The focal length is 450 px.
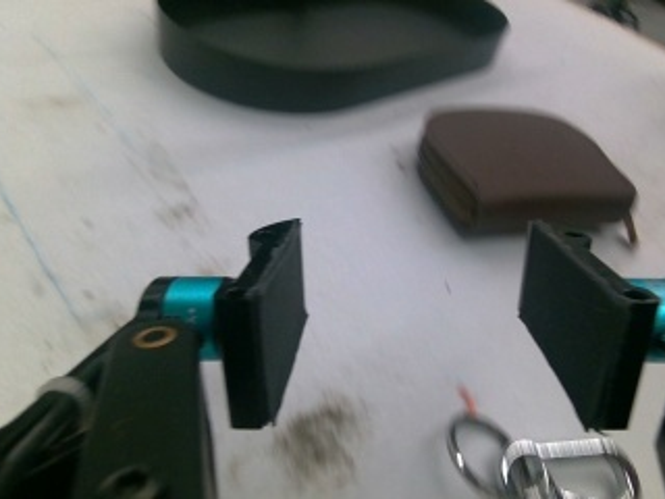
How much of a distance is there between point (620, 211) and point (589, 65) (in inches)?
11.10

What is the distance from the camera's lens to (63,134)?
0.22 m

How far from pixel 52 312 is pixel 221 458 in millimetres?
77

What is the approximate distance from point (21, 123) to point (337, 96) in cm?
15.7

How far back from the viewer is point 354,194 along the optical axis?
0.746 feet

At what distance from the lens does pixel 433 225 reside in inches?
8.74

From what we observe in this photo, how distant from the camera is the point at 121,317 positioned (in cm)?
16.2

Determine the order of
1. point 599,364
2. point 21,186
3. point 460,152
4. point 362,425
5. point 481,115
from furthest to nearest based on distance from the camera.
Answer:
1. point 481,115
2. point 460,152
3. point 21,186
4. point 362,425
5. point 599,364

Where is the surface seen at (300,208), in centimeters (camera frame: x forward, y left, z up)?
(21.4, 1.4, 1.9)

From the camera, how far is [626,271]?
0.22m

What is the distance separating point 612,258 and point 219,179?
206 mm

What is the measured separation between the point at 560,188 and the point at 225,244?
15.9cm

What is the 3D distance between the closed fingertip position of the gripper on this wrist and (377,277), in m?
0.08

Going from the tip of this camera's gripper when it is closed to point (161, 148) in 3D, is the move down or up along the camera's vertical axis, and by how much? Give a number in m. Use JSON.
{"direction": "up", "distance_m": 0.056}

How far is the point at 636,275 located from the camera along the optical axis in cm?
22.2

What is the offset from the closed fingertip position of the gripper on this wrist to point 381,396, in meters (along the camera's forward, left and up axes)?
(0.044, 0.003, -0.044)

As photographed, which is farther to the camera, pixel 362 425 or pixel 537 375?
pixel 537 375

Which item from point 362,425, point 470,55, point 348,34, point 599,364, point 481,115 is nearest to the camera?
point 599,364

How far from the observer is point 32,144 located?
214 millimetres

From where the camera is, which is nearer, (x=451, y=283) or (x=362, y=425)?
(x=362, y=425)

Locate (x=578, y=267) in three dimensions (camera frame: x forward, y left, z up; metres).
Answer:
(0.082, -0.047, -0.003)

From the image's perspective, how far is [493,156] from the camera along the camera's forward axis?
0.725ft

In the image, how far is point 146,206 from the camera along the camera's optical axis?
199 millimetres

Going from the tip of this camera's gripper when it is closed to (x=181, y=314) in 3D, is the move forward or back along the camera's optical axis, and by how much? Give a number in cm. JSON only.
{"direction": "back", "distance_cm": 3.1}

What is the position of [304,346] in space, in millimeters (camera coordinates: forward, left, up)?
(165, 10, -35)

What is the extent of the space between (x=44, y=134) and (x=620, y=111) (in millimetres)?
412

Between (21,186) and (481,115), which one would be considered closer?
(21,186)
